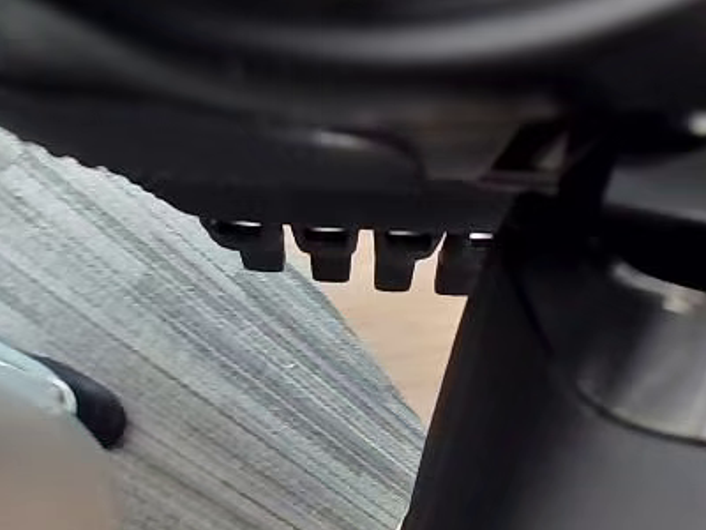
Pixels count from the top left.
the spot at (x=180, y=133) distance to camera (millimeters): 54
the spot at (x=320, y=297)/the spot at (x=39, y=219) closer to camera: spot at (x=39, y=219)
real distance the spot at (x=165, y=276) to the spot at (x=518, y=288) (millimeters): 600
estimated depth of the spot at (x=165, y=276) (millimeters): 603
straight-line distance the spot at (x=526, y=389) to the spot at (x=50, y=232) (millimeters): 610
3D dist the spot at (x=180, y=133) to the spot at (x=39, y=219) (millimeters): 587
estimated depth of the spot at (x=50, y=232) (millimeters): 560
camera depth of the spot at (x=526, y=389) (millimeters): 45
